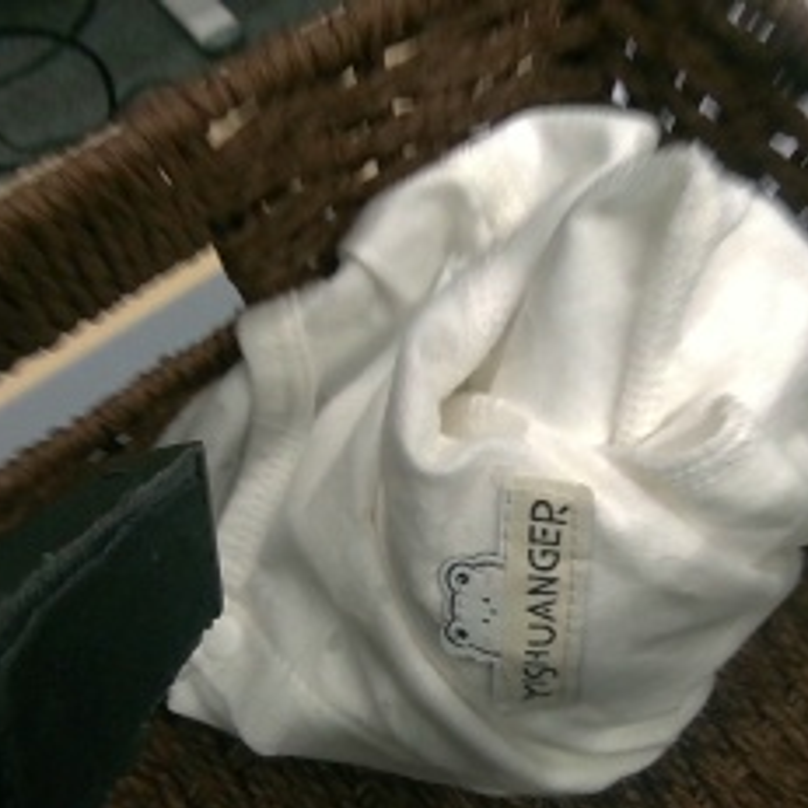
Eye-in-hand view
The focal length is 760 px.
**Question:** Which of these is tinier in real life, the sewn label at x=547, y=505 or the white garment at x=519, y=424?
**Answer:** the sewn label

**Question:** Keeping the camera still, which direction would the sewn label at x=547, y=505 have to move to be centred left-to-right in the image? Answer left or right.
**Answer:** left

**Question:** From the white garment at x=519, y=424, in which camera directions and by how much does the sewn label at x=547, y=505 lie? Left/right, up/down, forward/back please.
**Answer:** right by 0.4 centimeters, then down by 1.1 centimeters, then back by 0.2 centimeters

